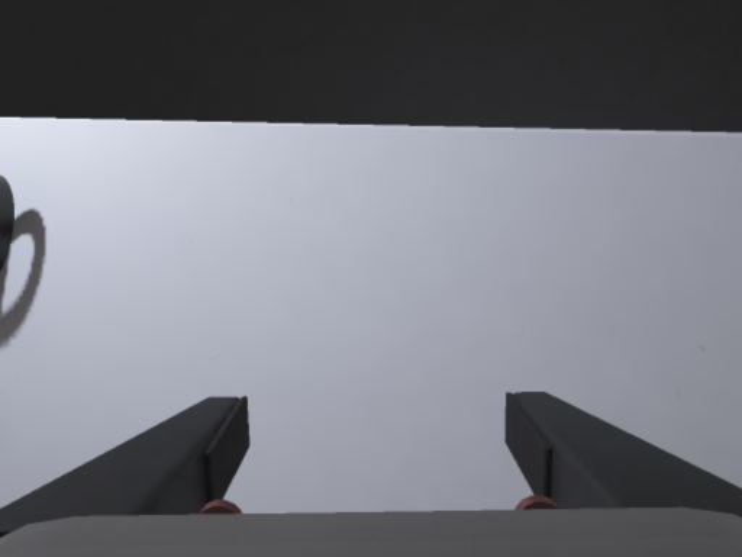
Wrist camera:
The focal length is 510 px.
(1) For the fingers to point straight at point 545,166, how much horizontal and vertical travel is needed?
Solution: Right by 1.9 in, then up by 2.3 in
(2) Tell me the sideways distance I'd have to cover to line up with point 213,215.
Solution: Left by 2.6 in
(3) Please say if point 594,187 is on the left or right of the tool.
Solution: Right
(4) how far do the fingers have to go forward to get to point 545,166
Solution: 1.6 in
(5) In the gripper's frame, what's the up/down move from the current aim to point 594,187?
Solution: Up by 2.0 in
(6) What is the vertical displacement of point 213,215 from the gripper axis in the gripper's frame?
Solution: Up by 1.7 in
